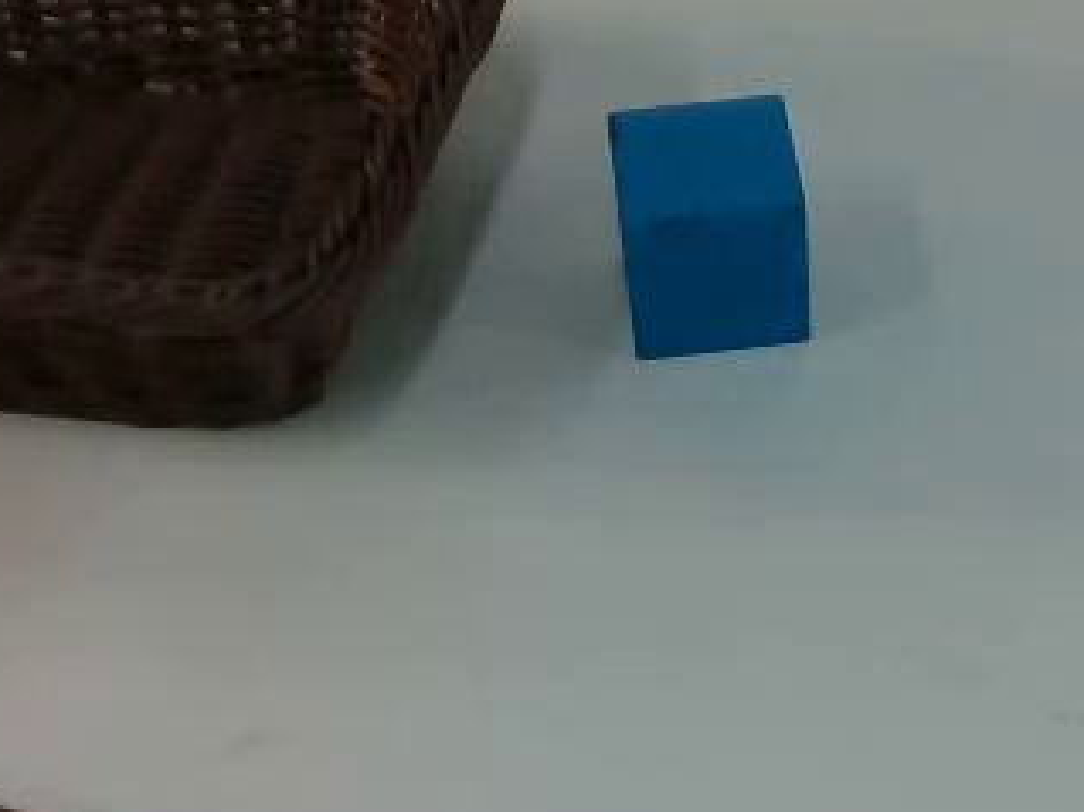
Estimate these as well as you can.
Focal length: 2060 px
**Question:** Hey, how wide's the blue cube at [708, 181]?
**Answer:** 1.9in

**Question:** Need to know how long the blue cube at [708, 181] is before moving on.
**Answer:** 2.7in

